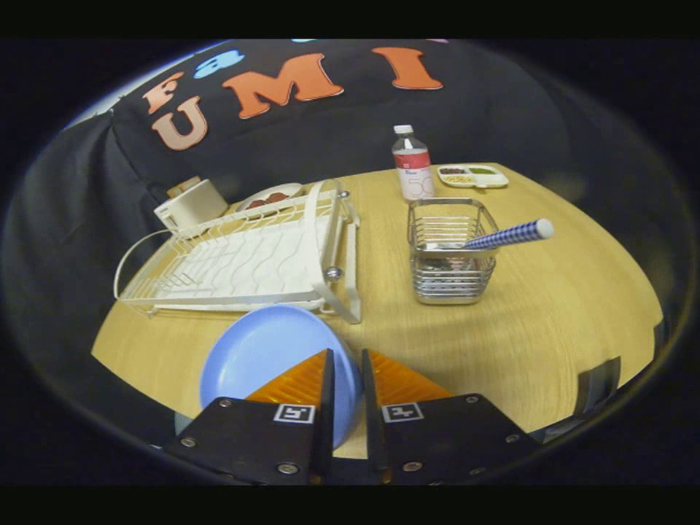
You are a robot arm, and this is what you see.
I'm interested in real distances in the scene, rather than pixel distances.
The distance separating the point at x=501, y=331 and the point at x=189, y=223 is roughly 72.2 cm.
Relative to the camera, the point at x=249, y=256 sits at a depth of 41.2 cm.
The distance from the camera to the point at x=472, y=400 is 6.9 cm.
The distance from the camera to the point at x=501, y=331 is 21.0 cm.
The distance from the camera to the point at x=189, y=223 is 54.3 cm.
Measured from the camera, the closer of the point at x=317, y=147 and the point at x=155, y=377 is the point at x=155, y=377.
